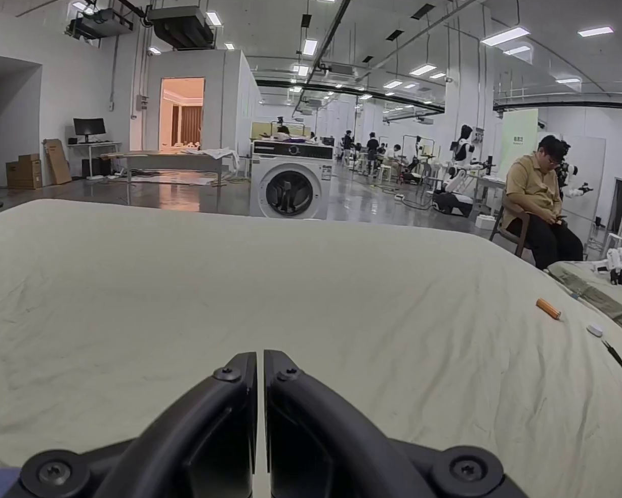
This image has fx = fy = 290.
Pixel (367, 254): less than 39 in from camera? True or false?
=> true
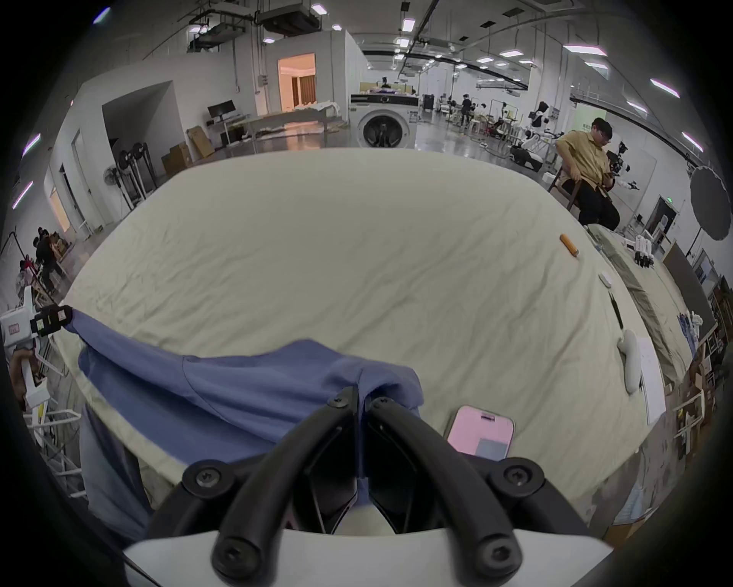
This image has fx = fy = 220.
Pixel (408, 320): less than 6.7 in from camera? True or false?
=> false
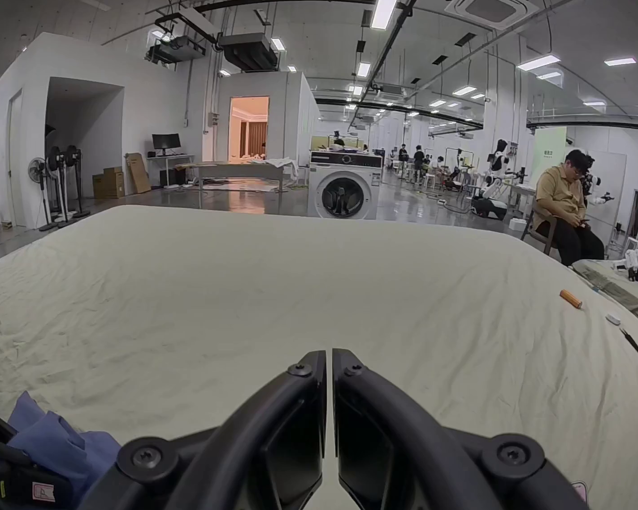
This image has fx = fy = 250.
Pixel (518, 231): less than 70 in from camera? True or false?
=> false
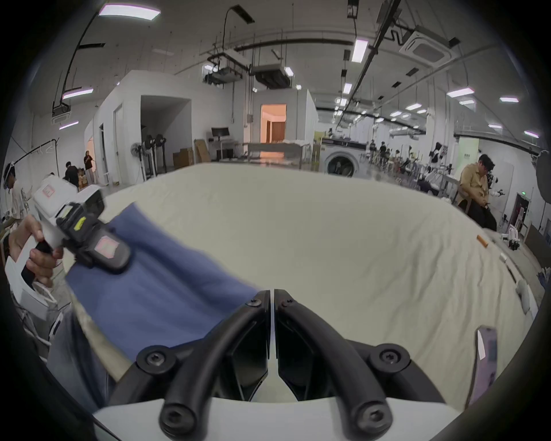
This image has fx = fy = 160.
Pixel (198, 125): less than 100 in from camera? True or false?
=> false
